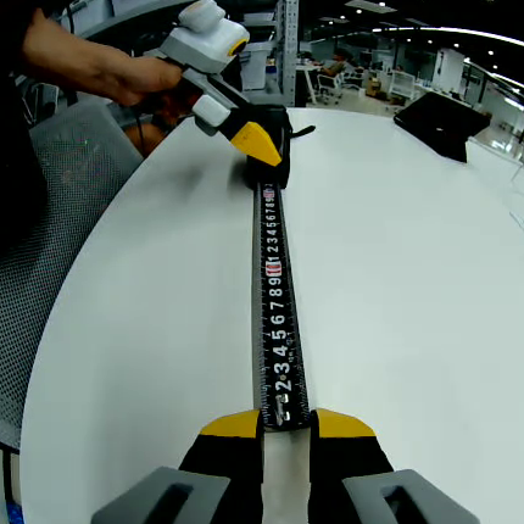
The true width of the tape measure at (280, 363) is 2.5 centimeters.
